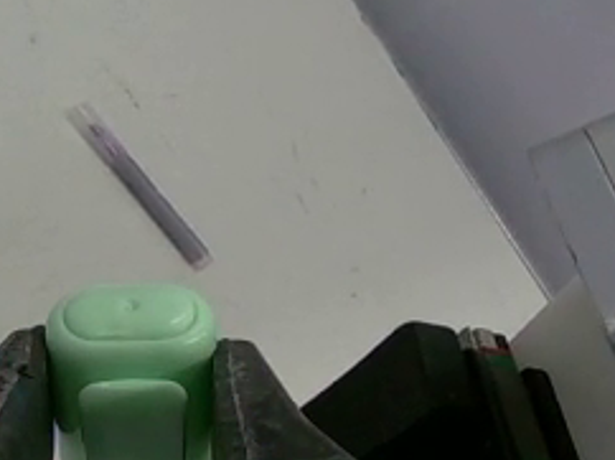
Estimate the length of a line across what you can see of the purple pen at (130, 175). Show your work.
Real span ≈ 12.0 cm
Edge pixels: (75, 108), (205, 264)
Span in the image = √((205 − 75)² + (264 − 108)²) = 203 px
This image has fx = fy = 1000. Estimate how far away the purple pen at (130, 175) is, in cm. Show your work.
Depth = focal length × real span / span in the image = 1000 × 12.0 / 203 = 59.1 cm
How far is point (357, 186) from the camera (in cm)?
70.0
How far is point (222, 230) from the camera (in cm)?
60.9
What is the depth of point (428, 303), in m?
0.68
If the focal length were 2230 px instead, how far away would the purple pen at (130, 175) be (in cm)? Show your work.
Depth = focal length × real span / span in the image = 2230 × 12.0 / 203 = 131.8 cm
